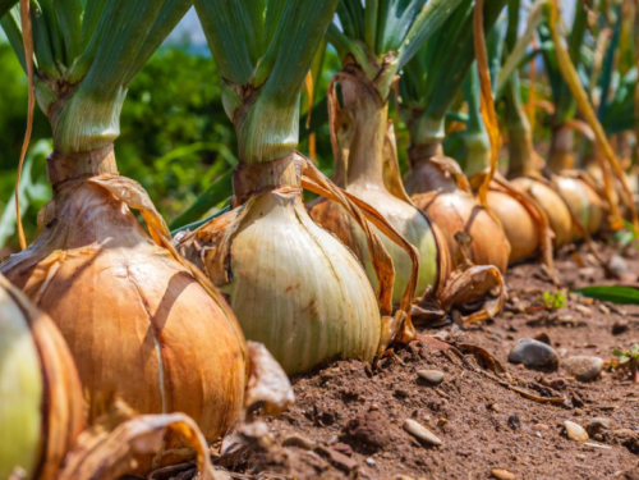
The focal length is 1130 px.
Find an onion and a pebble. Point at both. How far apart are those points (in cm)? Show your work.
Onion: pixel (371, 186), depth ≈ 79.1 cm
Pebble: pixel (533, 353), depth ≈ 76.9 cm
Difference across the image ≈ 15.9 cm
Depth difference = 79.1 - 76.9 = 2.2 cm
Straight-line distance = √(difference across the image² + depth difference²) = √(15.9² + 2.2²) = 16.1 cm
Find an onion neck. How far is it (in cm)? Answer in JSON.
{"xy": [366, 135], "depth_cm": 79.3}
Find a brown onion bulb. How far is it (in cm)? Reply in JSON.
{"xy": [460, 215], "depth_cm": 88.7}
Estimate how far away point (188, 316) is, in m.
0.571
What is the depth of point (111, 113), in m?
0.610
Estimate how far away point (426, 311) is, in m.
0.789
